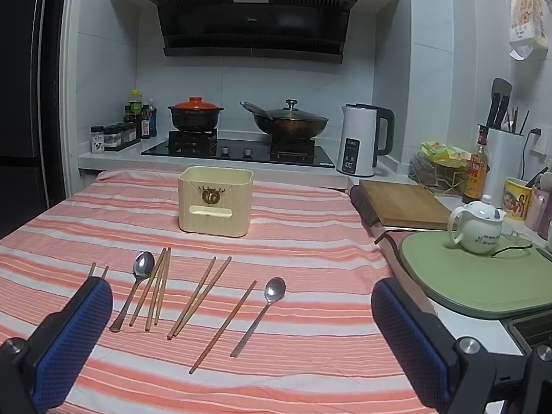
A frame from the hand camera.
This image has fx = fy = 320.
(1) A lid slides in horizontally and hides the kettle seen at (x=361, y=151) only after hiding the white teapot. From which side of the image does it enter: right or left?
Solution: right
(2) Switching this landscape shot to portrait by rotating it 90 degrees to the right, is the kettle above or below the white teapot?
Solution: above
